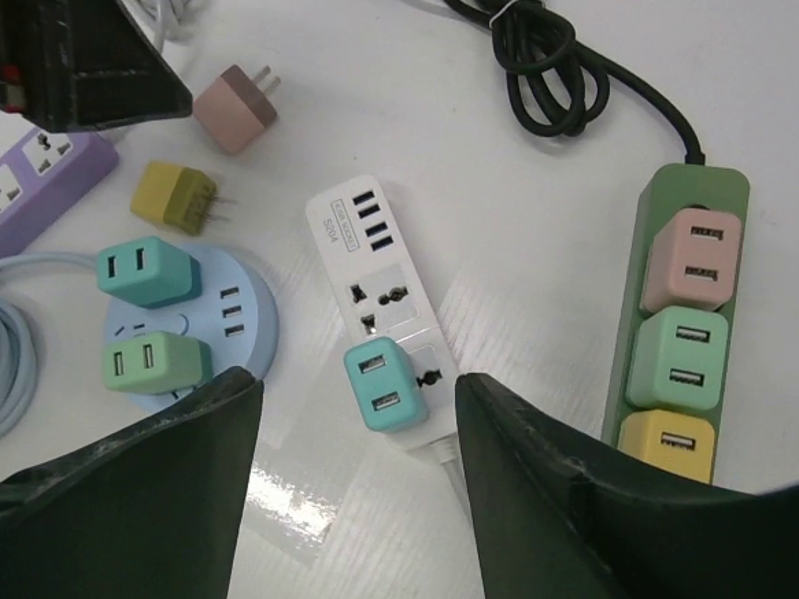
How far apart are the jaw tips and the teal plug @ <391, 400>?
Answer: Straight-line range from the fingertips to the teal plug @ <391, 400>: 9.5 cm.
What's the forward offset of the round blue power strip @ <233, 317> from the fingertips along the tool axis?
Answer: The remaining forward travel before the fingers are even with the round blue power strip @ <233, 317> is 12.2 cm.
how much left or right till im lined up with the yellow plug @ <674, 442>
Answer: The off-center distance of the yellow plug @ <674, 442> from the gripper centerline is 12.4 cm right.
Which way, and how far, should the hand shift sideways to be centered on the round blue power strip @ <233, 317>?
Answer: Compared with the fingertips, the round blue power strip @ <233, 317> sits off to the side by 7.6 cm left.
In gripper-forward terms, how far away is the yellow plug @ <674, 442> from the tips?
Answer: Moving straight along its axis, the tool tip reaches the level of the yellow plug @ <674, 442> after 1.5 cm.
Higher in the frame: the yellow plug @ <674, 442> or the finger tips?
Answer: In the frame, the finger tips appear higher than the yellow plug @ <674, 442>.
